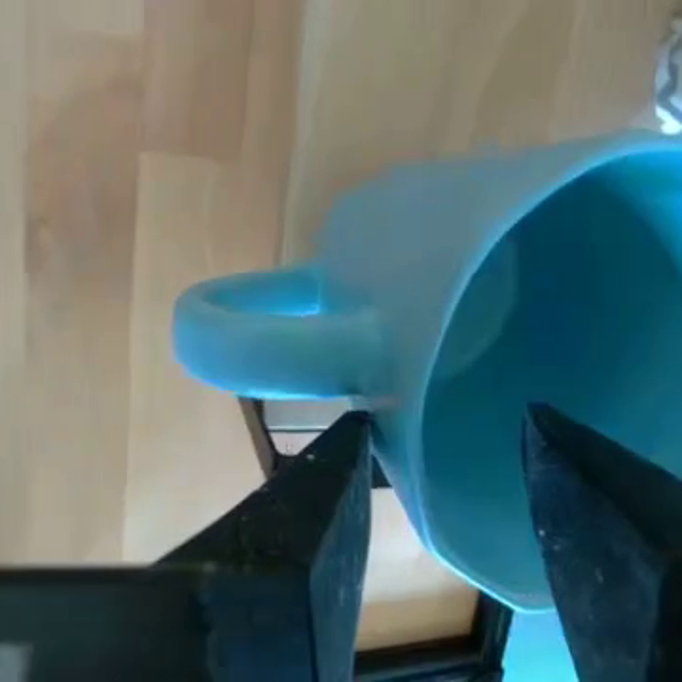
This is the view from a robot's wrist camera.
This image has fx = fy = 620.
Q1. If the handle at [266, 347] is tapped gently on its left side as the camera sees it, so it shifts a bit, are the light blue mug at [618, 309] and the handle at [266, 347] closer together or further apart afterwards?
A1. closer together

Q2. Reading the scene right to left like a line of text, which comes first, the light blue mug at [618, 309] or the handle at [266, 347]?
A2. the light blue mug

